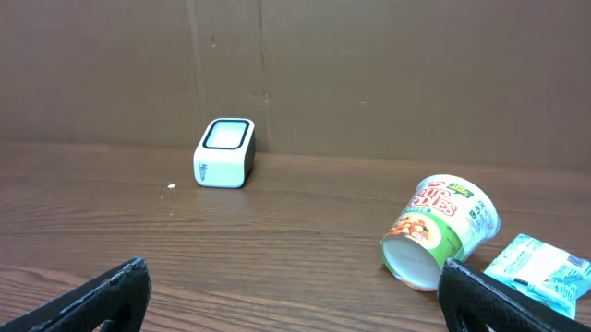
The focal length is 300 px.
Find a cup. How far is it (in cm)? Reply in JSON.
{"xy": [448, 220], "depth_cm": 29.8}
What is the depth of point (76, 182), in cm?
54.9
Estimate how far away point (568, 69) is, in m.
0.490
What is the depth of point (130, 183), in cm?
54.1
